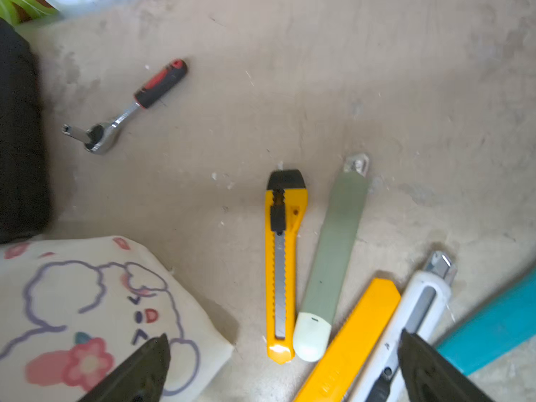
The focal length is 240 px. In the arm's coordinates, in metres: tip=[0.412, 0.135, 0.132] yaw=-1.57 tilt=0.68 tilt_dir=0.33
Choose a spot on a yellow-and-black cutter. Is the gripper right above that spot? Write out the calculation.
Yellow-and-black cutter: at (287, 191)
Going straight down, the gripper lands at: (315, 304)
Offset right in the image ≈ -0.023 m
Offset up in the image ≈ 0.089 m
Image right, in the arm's axes = (cos(yaw), sin(yaw)) = (cos(-1.57), sin(-1.57)) = (0.001, -1.000)
Image up, in the arm's axes = (-sin(yaw), cos(yaw)) = (1.000, 0.001)
Move = offset right * image right + offset up * image up = -0.023 * (0.001, -1.000) + 0.089 * (1.000, 0.001) = (0.089, 0.023) m
Goal = tip + move = (0.412, 0.135) + (0.089, 0.023) = (0.501, 0.158) m
Length of the move = sqrt(0.089^2 + 0.023^2) = 0.092 m
Lined up (within 0.02 m)? 0.092 >= 0.02, so no
